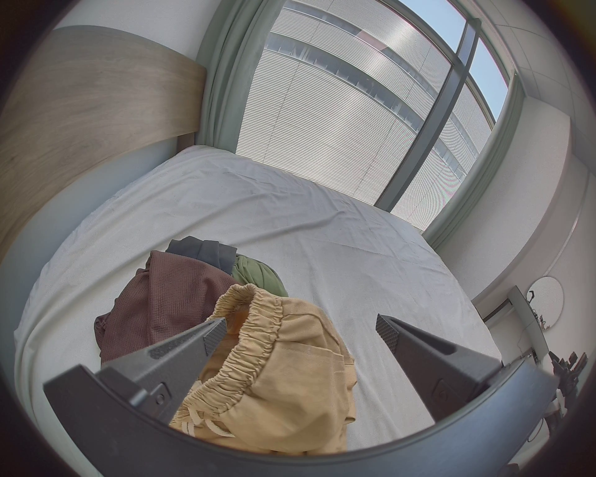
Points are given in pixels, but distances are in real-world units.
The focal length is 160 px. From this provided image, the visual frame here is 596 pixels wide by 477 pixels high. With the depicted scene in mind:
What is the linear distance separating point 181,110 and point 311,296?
38.27 inches

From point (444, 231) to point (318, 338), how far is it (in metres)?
2.151

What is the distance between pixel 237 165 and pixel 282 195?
1.093 feet

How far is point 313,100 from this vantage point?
0.853 meters

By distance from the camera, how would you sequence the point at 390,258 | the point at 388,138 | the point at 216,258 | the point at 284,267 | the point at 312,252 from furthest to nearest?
the point at 388,138
the point at 390,258
the point at 312,252
the point at 284,267
the point at 216,258

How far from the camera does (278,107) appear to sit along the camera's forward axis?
0.859m

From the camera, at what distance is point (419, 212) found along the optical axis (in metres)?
1.445

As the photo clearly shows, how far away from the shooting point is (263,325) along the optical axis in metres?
0.112

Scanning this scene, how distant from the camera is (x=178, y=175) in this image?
1.637 feet

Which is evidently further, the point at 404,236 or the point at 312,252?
the point at 404,236

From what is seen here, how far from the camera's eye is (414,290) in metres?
0.538

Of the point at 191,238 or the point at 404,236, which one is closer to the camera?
the point at 191,238

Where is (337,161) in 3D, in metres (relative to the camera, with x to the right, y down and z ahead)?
(0.309, -0.594, 1.151)

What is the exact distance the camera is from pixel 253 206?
21.06 inches

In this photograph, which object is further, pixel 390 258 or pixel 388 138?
pixel 388 138

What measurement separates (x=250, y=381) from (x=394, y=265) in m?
0.698

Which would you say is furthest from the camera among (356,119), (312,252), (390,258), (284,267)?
(356,119)

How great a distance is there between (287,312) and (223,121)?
3.516 ft

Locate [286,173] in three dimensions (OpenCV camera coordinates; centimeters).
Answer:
(-7.1, -42.0, 99.3)

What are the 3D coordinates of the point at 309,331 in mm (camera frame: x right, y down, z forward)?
(10, 81, 128)

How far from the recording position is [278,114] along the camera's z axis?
2.909 feet

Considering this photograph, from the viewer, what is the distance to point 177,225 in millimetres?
338

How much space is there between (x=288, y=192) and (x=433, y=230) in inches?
67.67
